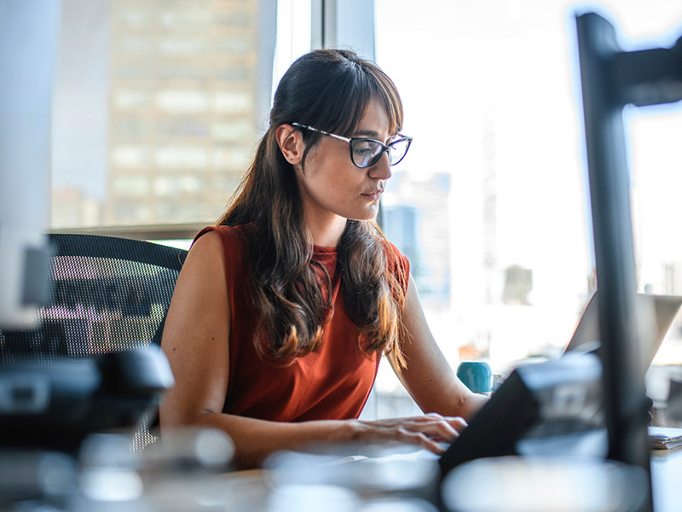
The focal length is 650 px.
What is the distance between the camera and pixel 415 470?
16.0 inches

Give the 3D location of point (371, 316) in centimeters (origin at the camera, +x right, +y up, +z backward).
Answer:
(6, -12, -135)

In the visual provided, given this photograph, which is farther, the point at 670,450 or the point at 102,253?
the point at 102,253

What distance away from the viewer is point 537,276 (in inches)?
67.6

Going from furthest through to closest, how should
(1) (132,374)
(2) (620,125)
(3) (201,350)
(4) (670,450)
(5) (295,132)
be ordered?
(5) (295,132) > (3) (201,350) > (4) (670,450) > (2) (620,125) > (1) (132,374)

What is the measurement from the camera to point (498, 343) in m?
1.80

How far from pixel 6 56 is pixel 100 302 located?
2.74ft

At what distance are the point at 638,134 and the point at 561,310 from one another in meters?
1.26

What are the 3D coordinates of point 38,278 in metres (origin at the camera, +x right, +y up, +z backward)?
(-0.16, -0.01, -0.35)

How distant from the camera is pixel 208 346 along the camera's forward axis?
3.77 feet

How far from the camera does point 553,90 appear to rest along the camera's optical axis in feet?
5.75

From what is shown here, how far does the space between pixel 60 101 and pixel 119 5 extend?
430 mm

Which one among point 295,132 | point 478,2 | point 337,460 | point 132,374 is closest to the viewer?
point 132,374

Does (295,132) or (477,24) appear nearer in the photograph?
(295,132)

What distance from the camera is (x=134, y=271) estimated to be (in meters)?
1.21

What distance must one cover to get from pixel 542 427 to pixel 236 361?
80cm

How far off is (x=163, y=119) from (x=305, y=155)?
1042 mm

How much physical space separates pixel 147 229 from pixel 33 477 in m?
1.84

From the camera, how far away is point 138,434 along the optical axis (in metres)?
1.13

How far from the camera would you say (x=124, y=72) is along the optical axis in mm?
2248

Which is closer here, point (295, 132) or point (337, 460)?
point (337, 460)

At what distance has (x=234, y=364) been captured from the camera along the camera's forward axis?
4.03 feet

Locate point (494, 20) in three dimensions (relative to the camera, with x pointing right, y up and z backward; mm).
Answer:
(432, 659, -1822)
